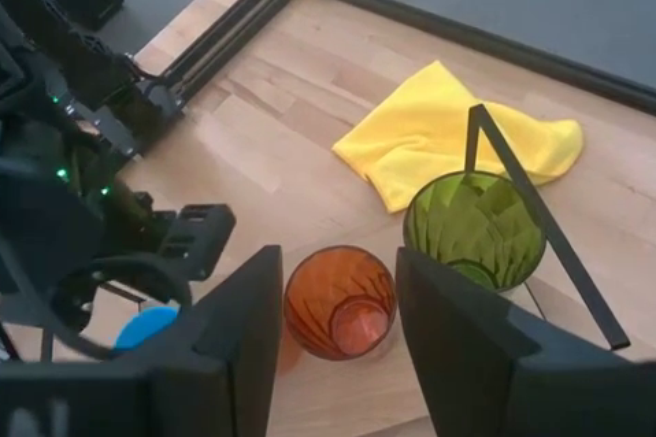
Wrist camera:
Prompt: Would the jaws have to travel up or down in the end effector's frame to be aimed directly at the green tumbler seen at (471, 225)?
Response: down

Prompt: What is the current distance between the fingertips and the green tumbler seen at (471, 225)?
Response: 28 cm

